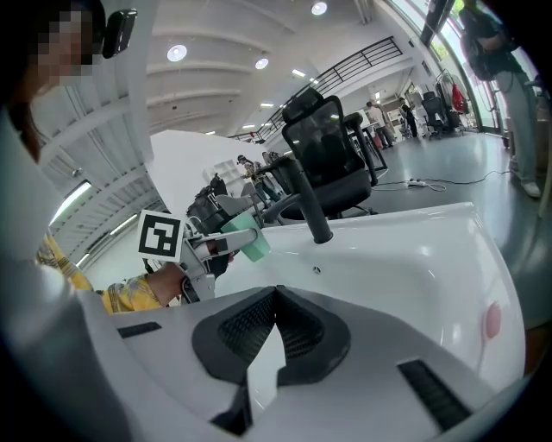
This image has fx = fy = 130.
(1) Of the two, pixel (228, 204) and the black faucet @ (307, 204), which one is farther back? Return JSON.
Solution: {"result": "pixel (228, 204)"}
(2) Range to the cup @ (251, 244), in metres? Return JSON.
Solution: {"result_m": 0.23}
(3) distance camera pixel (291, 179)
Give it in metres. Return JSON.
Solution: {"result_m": 0.23}
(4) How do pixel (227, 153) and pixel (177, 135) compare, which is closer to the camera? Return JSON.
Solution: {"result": "pixel (177, 135)"}
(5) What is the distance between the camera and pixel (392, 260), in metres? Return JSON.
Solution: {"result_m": 0.14}
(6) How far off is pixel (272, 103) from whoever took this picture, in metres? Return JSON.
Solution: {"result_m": 4.86}
